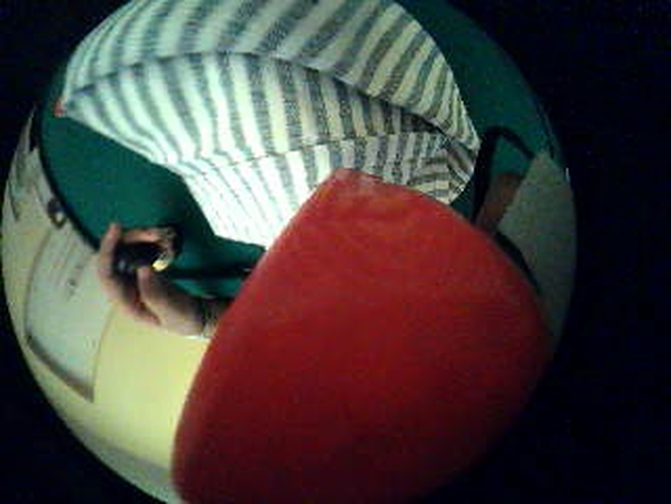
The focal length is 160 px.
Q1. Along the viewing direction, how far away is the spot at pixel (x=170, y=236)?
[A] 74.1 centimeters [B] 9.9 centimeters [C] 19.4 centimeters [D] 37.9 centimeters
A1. C

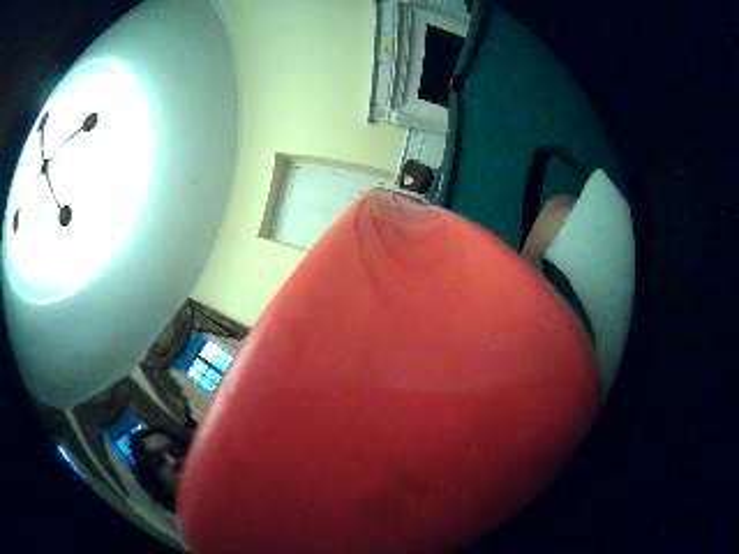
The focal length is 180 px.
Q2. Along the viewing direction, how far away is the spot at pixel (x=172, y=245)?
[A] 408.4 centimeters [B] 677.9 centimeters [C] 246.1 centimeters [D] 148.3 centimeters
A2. C

